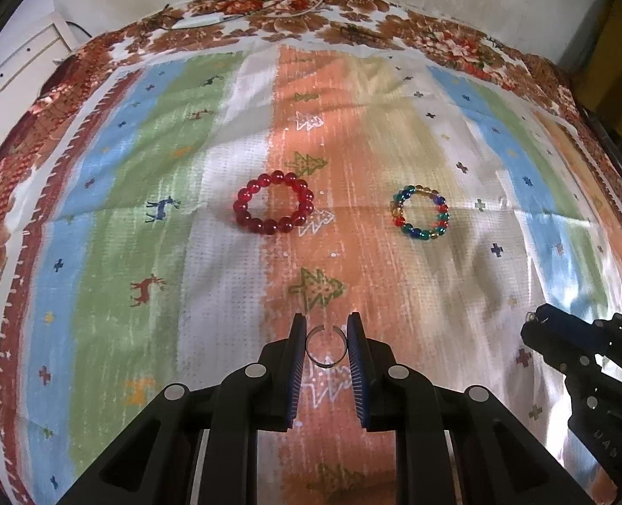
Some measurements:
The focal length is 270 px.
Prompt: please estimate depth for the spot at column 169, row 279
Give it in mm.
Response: 192 mm

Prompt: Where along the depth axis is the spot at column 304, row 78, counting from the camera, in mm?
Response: 345 mm

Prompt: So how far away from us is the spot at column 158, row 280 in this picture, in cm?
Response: 19 cm

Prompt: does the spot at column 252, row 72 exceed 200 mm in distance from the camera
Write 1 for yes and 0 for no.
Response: 1

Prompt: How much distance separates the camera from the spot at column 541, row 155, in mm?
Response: 347 mm

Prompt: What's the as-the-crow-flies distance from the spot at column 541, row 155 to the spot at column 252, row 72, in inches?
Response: 22 in

